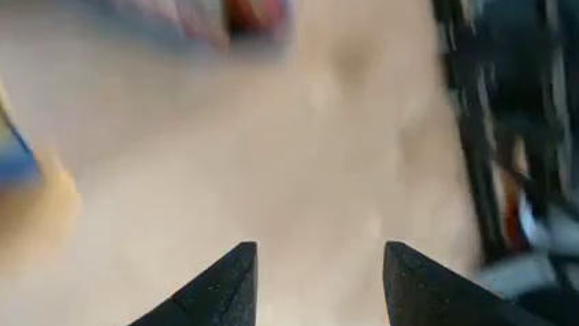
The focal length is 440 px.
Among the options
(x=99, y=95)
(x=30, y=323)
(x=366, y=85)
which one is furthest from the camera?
(x=366, y=85)

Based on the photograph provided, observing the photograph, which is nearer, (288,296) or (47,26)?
(47,26)

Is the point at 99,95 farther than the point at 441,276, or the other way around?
the point at 99,95

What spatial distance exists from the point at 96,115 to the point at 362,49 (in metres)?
0.352

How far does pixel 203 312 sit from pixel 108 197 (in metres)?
0.237

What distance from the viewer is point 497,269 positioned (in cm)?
80.5

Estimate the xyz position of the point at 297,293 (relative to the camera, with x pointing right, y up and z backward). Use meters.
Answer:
(0.007, -0.123, -0.411)

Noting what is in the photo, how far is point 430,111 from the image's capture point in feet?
2.243

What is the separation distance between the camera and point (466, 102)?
754 millimetres

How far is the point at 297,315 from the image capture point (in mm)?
408

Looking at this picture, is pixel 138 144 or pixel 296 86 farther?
pixel 296 86

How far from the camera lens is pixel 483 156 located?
2.555 ft

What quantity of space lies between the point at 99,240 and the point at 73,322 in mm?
51

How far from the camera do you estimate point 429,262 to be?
9.3 centimetres

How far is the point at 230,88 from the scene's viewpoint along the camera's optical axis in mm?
372

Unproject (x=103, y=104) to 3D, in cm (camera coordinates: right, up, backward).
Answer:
(-12.1, 3.7, -28.5)

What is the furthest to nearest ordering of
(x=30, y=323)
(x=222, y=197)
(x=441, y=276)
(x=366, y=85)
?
(x=366, y=85) > (x=222, y=197) > (x=30, y=323) > (x=441, y=276)

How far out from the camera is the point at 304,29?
456 mm

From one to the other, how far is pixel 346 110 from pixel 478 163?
0.390 m

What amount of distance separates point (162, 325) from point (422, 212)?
0.608 meters

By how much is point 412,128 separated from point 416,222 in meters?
0.132

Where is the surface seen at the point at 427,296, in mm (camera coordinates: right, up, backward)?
(25, -24, -80)

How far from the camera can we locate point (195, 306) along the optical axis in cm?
7.0
